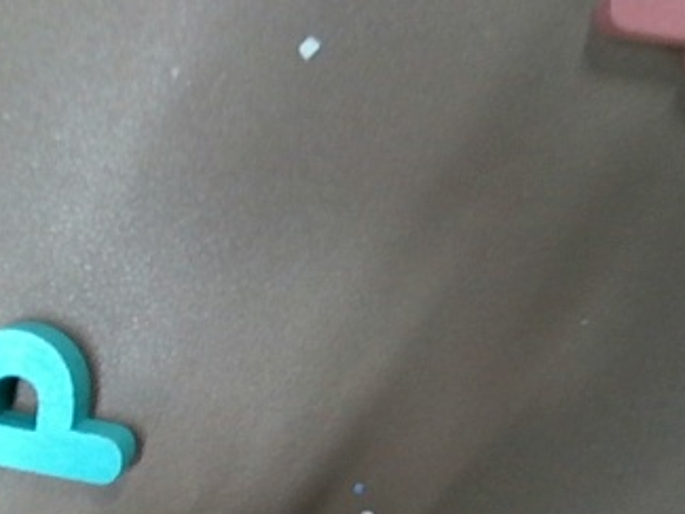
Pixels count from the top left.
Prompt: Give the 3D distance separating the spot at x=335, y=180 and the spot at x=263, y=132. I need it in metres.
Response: 0.015

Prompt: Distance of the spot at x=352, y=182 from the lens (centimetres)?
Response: 14.3

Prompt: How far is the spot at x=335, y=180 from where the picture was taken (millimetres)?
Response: 143

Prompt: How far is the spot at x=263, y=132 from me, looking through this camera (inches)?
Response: 5.6

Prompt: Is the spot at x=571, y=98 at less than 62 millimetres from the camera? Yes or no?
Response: no

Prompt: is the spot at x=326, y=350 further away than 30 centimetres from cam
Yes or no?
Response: no

